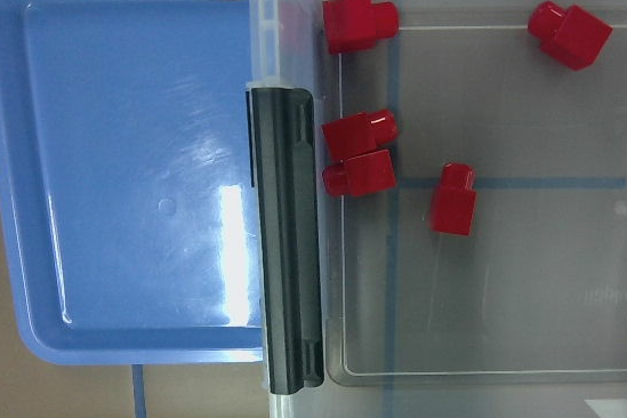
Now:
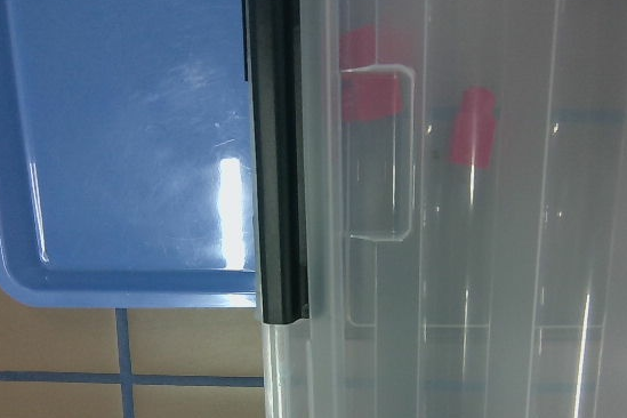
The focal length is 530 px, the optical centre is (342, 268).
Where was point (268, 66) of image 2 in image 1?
[272, 180]
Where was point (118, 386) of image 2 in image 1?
out of view
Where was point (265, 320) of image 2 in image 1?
[272, 390]
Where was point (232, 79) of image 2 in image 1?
[236, 157]
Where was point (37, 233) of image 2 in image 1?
[60, 297]
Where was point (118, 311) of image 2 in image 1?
[134, 367]
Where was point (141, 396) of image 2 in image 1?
out of view
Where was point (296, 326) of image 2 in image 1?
[299, 394]
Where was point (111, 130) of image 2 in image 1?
[127, 204]
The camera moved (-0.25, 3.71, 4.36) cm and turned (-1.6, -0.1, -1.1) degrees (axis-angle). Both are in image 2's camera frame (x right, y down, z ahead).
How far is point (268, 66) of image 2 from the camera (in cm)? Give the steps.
Same point in image 1: (272, 180)
Lens distortion: small
Without the rotation = (272, 180) rotated by (1.6, 0.1, 1.1) degrees = (274, 163)
Parallax in y = 163 - 66 = 97 px
Pixels from centre = 163 - 268 = -105 px
Depth = (focal length · move down - pixels from centre · move ahead) / parallax = (530 · 3.71 - (-105) · 4.36) / 97 = (1966.3 - (-457.8)) / 97 = 2424.1 / 97 = 25.0 cm
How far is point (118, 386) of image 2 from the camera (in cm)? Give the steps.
Same point in image 1: out of view, so can't triangulate
Depth by eye ≈ 48.1 cm
